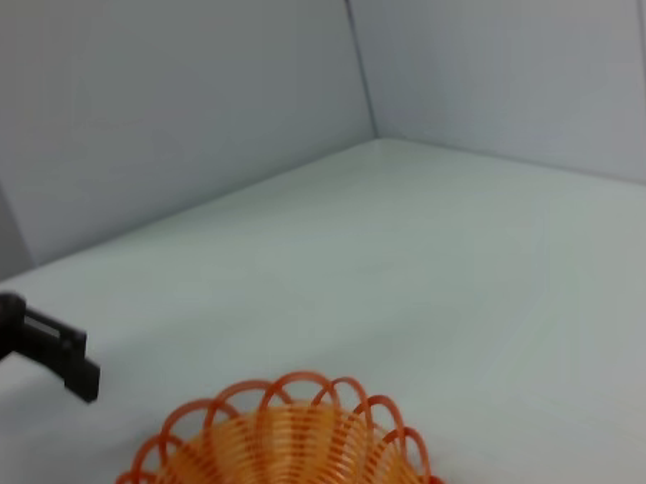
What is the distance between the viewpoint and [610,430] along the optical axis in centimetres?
38.7

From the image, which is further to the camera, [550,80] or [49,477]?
[550,80]

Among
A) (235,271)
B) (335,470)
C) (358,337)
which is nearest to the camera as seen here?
(335,470)

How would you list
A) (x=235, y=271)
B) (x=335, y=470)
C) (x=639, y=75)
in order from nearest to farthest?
(x=335, y=470) < (x=639, y=75) < (x=235, y=271)

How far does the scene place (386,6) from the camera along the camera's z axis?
2.851 ft

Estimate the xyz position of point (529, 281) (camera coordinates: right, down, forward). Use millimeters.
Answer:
(128, 25, 544)

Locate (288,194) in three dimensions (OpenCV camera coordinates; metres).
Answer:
(-0.034, -0.048, 0.863)

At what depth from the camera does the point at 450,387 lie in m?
0.451

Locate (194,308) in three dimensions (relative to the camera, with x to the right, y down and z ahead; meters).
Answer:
(-0.096, 0.050, 0.645)

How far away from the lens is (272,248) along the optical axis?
2.374 feet

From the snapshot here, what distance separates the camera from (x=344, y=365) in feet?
1.648

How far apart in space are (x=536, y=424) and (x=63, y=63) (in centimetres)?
59.7

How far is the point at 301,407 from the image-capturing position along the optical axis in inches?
15.91

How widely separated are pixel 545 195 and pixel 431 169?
0.524ft

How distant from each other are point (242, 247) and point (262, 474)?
36.9 cm

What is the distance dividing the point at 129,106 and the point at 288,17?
190mm

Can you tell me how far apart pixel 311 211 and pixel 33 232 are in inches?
10.96

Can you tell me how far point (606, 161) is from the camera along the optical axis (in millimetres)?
674

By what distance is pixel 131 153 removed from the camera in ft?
2.849

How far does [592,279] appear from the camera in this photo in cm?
52.6

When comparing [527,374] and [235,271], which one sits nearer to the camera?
[527,374]

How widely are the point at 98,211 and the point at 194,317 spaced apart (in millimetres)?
286

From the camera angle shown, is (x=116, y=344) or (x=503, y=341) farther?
(x=116, y=344)
